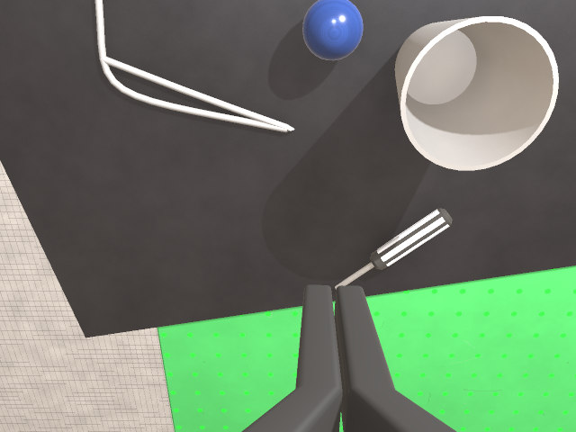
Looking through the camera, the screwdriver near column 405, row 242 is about 17.3 in away.
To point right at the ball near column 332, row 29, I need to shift 0.7 in right and 1.2 in up.
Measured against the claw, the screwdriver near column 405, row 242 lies right.
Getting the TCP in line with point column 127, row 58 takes 5.4 in left and 0.1 in up.
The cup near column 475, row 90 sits 12.6 in from the gripper's fingertips.
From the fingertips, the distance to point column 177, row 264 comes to 15.0 in.
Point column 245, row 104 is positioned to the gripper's left.
